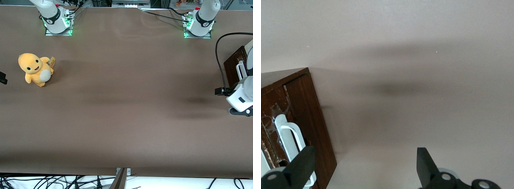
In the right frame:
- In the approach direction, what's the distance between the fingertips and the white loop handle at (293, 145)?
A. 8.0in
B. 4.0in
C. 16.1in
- A
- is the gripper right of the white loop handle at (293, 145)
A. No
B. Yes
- B
